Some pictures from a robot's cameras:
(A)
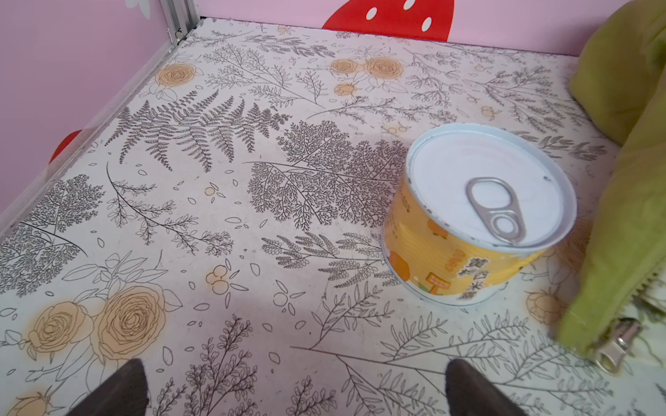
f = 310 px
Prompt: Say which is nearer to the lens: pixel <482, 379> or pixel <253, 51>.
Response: pixel <482, 379>

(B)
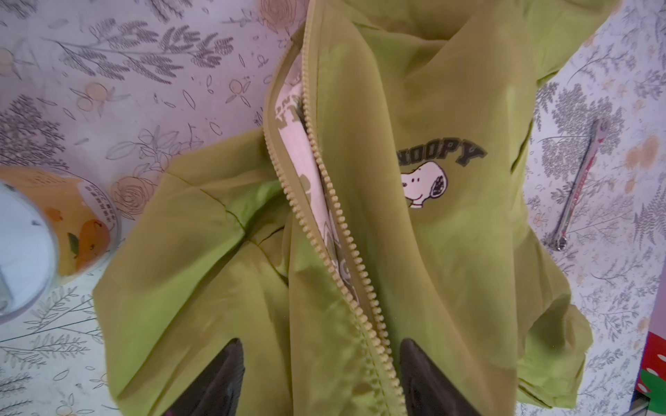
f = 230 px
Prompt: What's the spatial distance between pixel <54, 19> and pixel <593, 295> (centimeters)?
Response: 67.1

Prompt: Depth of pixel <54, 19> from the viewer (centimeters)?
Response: 14.7

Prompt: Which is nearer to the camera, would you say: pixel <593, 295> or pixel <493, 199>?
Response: pixel <493, 199>

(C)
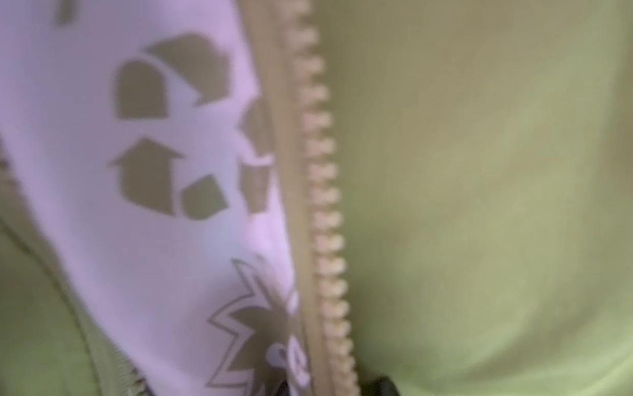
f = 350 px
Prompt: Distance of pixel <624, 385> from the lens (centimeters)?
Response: 8.9

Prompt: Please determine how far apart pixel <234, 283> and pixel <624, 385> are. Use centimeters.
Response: 10.8

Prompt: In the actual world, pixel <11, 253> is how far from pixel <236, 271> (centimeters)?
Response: 4.5

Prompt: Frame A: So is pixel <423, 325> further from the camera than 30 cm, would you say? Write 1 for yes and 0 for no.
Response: 0

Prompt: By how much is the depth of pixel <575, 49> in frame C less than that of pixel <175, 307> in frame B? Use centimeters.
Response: 6.9

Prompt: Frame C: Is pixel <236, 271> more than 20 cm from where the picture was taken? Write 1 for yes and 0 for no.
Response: 0

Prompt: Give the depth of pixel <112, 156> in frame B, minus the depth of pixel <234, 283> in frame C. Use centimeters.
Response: 9.2

